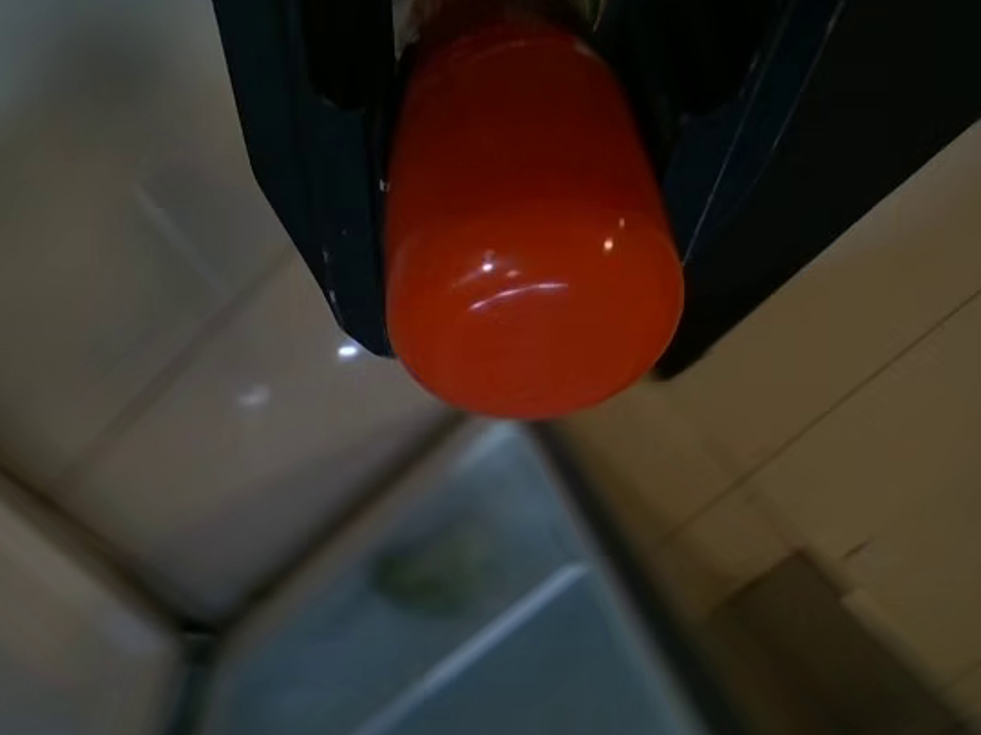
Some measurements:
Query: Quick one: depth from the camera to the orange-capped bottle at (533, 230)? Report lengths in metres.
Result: 0.06
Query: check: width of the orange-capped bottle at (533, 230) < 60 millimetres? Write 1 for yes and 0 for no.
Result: 1
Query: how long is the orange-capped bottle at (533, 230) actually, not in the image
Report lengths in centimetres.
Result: 4
